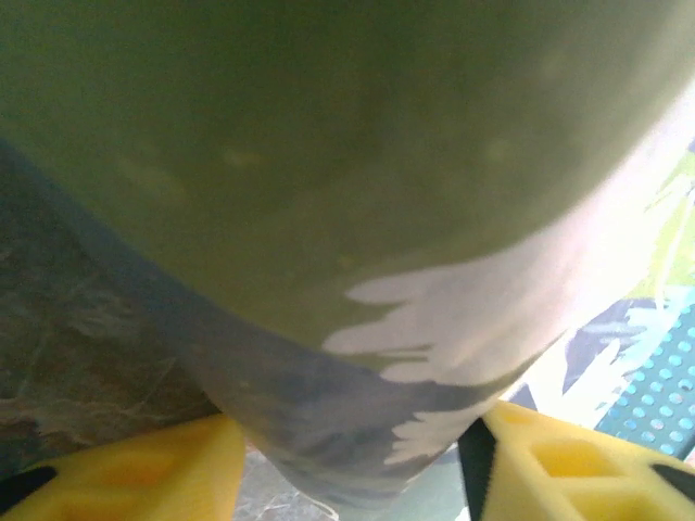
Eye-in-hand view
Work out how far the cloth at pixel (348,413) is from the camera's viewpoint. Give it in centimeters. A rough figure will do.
7 cm
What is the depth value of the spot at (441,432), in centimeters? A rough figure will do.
8 cm
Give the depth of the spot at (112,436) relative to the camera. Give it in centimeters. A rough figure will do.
7 cm
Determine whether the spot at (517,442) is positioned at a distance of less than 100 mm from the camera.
Yes
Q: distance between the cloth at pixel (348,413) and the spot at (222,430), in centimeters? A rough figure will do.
3 cm
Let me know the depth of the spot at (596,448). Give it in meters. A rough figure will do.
0.07 m
